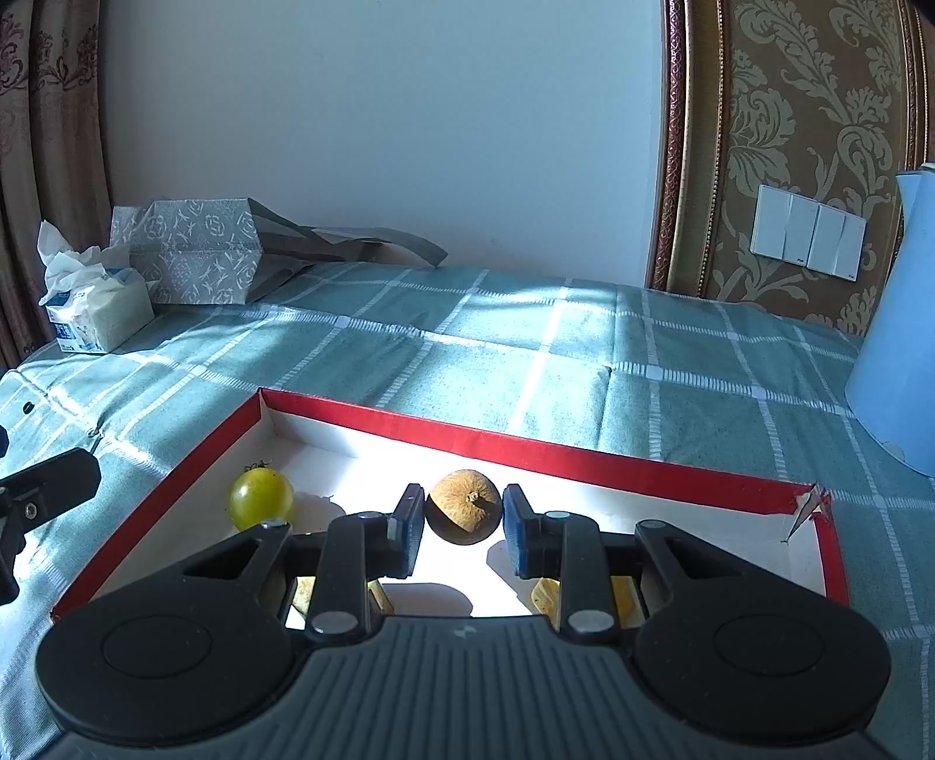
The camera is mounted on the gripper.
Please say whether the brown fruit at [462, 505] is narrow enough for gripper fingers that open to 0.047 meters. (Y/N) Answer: Y
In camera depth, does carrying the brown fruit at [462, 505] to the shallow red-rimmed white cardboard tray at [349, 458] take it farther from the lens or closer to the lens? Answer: farther
